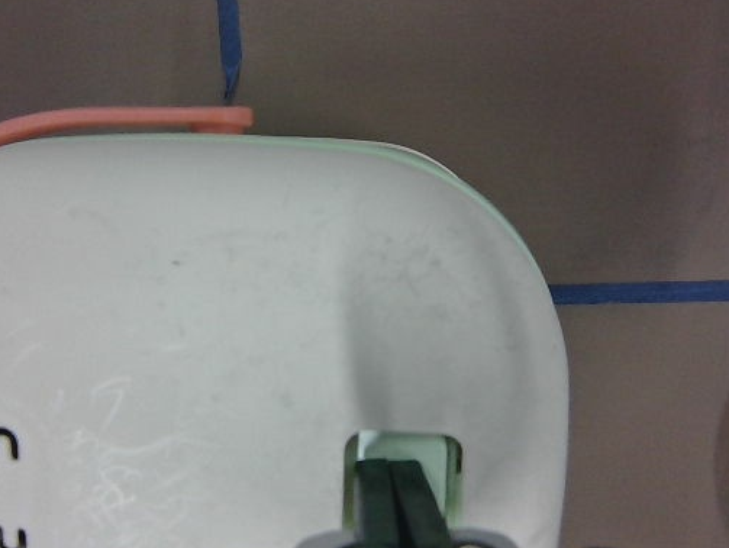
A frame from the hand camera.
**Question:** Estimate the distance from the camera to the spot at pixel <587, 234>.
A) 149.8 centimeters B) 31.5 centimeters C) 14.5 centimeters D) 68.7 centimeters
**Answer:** B

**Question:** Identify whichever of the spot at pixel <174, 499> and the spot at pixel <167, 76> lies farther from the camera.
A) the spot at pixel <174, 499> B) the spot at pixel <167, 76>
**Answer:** B

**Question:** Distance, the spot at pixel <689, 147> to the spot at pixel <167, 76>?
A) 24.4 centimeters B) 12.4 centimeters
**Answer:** A

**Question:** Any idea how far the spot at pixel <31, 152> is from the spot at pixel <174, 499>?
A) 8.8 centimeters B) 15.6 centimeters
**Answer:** A

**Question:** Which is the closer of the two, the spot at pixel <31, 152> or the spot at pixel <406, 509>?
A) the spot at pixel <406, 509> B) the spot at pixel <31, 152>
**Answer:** A

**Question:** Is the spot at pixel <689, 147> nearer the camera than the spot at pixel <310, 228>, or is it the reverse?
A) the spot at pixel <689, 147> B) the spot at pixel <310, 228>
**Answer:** B

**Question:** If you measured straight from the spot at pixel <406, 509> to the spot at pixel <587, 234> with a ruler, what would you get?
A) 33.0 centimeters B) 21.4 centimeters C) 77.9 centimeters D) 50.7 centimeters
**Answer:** B

